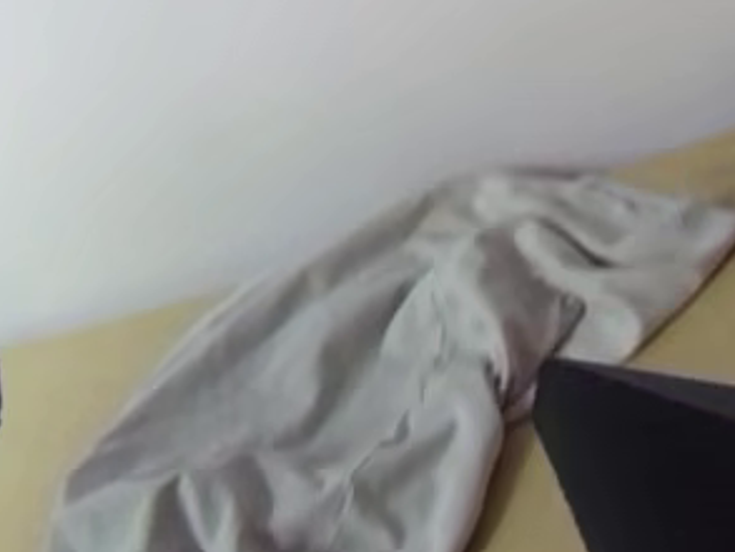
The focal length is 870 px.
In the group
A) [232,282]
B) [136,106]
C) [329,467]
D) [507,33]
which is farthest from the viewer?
[232,282]

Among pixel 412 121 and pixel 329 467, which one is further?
pixel 412 121

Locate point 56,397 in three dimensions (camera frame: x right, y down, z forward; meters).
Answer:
(-0.266, 0.111, 0.712)

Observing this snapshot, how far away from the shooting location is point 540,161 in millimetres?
609

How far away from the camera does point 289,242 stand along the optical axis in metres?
0.698

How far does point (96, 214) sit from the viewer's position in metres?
0.717

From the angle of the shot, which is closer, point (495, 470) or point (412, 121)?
point (495, 470)

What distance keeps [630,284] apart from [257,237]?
337mm

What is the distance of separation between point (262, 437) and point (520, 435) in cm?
17.6

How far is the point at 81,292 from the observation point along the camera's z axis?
786 millimetres

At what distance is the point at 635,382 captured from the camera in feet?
0.295

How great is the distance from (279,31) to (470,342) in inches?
10.04

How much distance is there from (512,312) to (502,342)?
0.84 inches

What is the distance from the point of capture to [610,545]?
0.308 ft

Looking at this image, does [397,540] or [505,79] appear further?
[505,79]

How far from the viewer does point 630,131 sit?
0.582 meters

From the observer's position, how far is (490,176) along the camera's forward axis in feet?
1.986

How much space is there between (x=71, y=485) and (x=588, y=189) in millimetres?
396

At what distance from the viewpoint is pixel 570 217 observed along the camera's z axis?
53.6 cm

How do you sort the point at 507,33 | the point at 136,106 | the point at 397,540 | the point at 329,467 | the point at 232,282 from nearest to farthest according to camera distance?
1. the point at 397,540
2. the point at 329,467
3. the point at 507,33
4. the point at 136,106
5. the point at 232,282

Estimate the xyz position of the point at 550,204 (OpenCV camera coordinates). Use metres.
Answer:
(0.121, -0.045, 0.558)

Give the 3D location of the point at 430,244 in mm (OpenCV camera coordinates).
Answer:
(42, -21, 583)

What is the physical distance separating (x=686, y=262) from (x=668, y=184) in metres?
0.094
